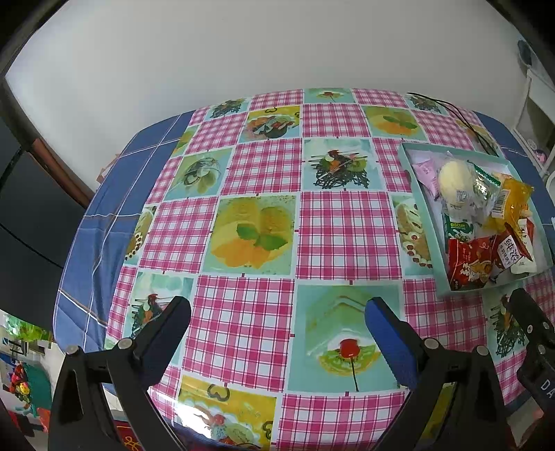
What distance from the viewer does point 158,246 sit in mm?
292

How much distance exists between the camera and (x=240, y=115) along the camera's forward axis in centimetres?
41.8

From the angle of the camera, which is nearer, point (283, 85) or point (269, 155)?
point (269, 155)

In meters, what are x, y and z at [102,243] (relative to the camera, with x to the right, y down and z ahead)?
(-0.356, 0.011, 0.328)

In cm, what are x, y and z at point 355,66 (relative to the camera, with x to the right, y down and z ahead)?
(18.6, -40.5, 35.4)

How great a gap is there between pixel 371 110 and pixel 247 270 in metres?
0.384

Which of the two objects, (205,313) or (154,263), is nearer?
(205,313)

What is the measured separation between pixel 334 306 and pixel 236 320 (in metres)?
0.107

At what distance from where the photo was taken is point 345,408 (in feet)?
0.479

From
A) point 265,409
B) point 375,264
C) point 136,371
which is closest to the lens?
point 136,371

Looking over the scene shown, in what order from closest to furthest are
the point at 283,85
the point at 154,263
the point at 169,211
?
the point at 154,263, the point at 169,211, the point at 283,85

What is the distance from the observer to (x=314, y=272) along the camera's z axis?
0.748 feet

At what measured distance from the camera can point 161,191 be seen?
353 mm

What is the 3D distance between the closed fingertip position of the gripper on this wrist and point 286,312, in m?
0.093

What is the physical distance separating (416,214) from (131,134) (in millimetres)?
888

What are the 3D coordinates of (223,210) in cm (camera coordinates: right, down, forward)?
(-7.6, -4.0, 29.6)

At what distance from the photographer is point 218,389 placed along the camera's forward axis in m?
0.179

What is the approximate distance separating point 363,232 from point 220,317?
19.3 centimetres

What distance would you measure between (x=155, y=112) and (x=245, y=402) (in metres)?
0.762

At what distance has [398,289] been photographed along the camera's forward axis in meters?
0.200

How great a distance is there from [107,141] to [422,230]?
105.8cm

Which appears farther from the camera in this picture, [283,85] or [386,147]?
[283,85]

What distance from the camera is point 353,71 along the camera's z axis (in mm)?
367

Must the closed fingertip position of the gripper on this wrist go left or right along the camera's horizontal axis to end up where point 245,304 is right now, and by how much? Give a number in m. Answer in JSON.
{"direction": "left", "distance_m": 0.033}

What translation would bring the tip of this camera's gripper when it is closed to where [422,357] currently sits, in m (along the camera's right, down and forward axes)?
(0.053, 0.008, -0.076)

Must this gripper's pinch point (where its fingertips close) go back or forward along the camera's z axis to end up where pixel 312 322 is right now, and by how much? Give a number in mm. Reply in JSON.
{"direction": "forward", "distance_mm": 71}

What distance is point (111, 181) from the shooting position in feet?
1.453
